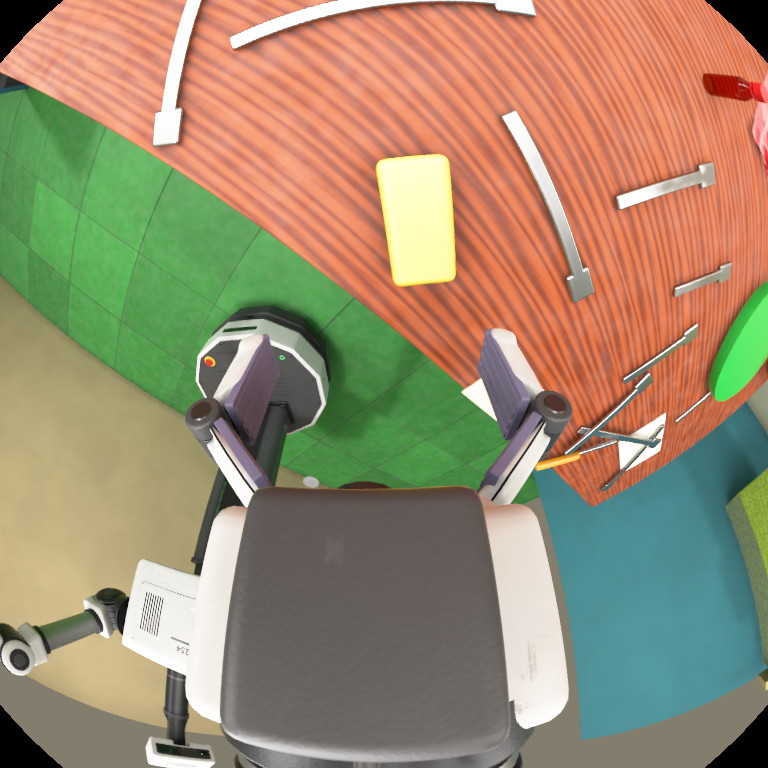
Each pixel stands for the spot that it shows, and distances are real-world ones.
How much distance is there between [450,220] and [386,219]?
54 millimetres

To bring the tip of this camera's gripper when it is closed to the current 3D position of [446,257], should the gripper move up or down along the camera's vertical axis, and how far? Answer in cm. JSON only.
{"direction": "up", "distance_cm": 9.7}

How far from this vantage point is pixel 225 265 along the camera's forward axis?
1.006 metres

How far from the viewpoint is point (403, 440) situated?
1779 mm

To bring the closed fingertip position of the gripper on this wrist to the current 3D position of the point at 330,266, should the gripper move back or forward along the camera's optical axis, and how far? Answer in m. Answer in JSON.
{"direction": "forward", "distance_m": 0.147}

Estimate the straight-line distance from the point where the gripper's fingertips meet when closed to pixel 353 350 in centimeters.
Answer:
119.4

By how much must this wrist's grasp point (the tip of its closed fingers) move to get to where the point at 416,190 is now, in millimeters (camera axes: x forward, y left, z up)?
(71, -29, 140)

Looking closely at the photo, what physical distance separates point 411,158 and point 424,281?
11.3cm

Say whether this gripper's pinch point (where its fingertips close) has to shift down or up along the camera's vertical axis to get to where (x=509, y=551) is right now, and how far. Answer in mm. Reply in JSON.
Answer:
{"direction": "down", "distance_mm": 47}

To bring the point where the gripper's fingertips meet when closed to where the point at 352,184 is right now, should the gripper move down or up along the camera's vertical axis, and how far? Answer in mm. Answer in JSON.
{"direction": "up", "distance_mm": 162}

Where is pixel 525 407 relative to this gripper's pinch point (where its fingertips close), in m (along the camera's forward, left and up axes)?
(-0.038, -0.053, -0.024)

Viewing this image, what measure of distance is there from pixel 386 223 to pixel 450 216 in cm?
5.5

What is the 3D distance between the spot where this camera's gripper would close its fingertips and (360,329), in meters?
1.128

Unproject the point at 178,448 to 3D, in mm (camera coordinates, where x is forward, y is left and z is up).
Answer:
(1487, 1230, -386)

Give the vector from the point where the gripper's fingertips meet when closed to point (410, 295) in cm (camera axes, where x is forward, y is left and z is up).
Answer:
(17.2, -3.1, 7.8)

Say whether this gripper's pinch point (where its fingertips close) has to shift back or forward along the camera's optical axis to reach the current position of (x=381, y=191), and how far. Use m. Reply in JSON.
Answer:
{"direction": "forward", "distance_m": 0.075}

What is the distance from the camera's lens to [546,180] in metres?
0.207

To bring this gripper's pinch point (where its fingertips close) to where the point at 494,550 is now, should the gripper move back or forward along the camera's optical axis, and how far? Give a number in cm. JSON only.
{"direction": "back", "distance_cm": 8.8}

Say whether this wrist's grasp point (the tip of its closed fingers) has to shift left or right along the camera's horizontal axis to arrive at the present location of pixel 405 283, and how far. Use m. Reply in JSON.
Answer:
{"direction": "right", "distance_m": 0.023}

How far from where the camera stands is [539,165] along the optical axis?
0.649 ft
